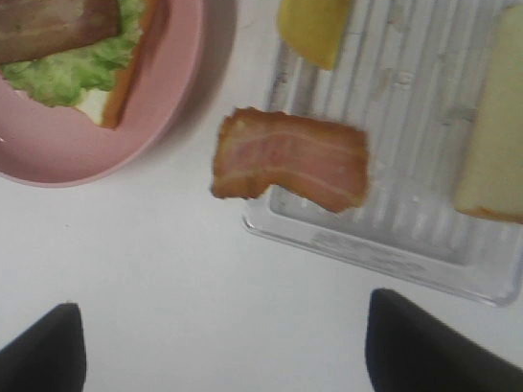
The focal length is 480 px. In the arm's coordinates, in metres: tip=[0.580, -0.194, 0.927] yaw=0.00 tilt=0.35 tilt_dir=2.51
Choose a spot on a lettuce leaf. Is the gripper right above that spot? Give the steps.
Lettuce leaf: at (57, 79)
Going straight down, the gripper lands at: (294, 211)
Offset right in the picture ≈ -0.147 m
Offset up in the picture ≈ 0.079 m
Picture right, in the arm's axes = (cos(yaw), sin(yaw)) = (cos(0.00), sin(0.00)) = (1.000, 0.000)
Picture up, in the arm's axes = (-sin(yaw), cos(yaw)) = (0.000, 1.000)
Move = offset right * picture right + offset up * picture up = -0.147 * (1.000, 0.000) + 0.079 * (0.000, 1.000) = (-0.147, 0.079) m
Target = tip + move = (0.580, -0.194) + (-0.147, 0.079) = (0.433, -0.115) m
Length of the move = sqrt((-0.147)^2 + 0.079^2) = 0.167 m
Lined up (within 0.02 m)? 0.167 >= 0.02, so no
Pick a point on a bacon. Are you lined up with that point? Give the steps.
Bacon: at (315, 158)
Going straight down, the gripper lands at: (294, 211)
Offset right in the picture ≈ 0.012 m
Offset up in the picture ≈ 0.033 m
Picture right, in the arm's axes = (cos(yaw), sin(yaw)) = (cos(0.00), sin(0.00)) = (1.000, 0.000)
Picture up, in the arm's axes = (-sin(yaw), cos(yaw)) = (0.000, 1.000)
Move = offset right * picture right + offset up * picture up = 0.012 * (1.000, 0.000) + 0.033 * (0.000, 1.000) = (0.012, 0.033) m
Target = tip + move = (0.580, -0.194) + (0.012, 0.033) = (0.592, -0.161) m
Length of the move = sqrt(0.012^2 + 0.033^2) = 0.035 m
Lined up (within 0.02 m)? 0.035 >= 0.02, so no
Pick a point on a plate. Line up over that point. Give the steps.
Plate: at (30, 142)
Going straight down, the gripper lands at: (294, 211)
Offset right in the picture ≈ -0.180 m
Offset up in the picture ≈ 0.039 m
Picture right, in the arm's axes = (cos(yaw), sin(yaw)) = (cos(0.00), sin(0.00)) = (1.000, 0.000)
Picture up, in the arm's axes = (-sin(yaw), cos(yaw)) = (0.000, 1.000)
Move = offset right * picture right + offset up * picture up = -0.180 * (1.000, 0.000) + 0.039 * (0.000, 1.000) = (-0.180, 0.039) m
Target = tip + move = (0.580, -0.194) + (-0.180, 0.039) = (0.400, -0.155) m
Length of the move = sqrt((-0.180)^2 + 0.039^2) = 0.184 m
Lined up before moving (within 0.02 m)? 0.184 >= 0.02, so no
